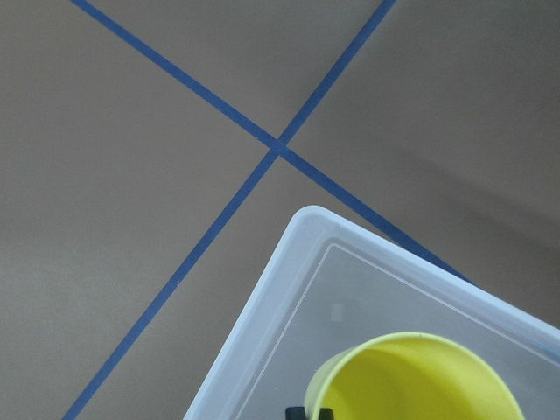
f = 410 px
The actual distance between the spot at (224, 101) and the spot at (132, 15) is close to 14 centimeters.
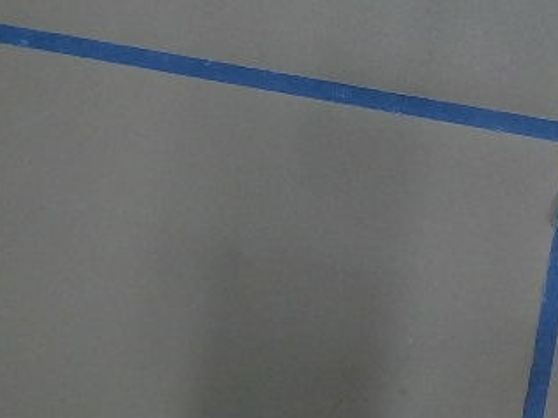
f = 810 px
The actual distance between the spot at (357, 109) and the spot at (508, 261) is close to 11 centimeters.
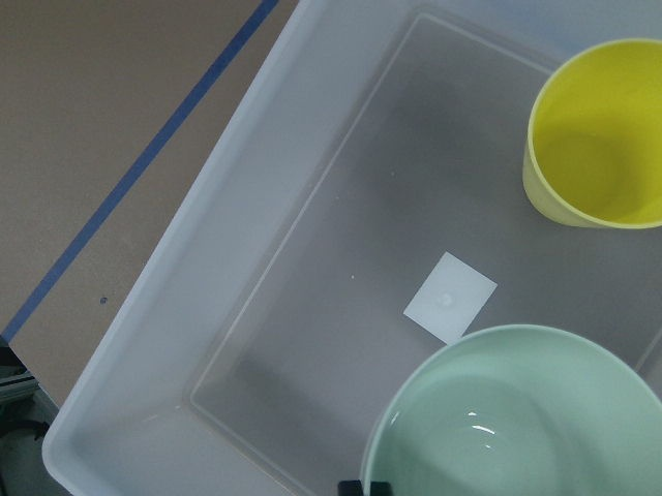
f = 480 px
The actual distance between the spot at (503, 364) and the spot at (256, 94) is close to 16 centimeters.
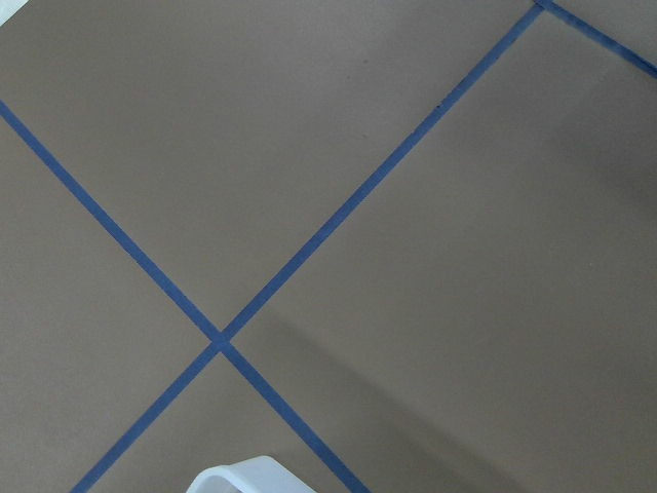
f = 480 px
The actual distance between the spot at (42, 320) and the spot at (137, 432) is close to 13 centimeters.
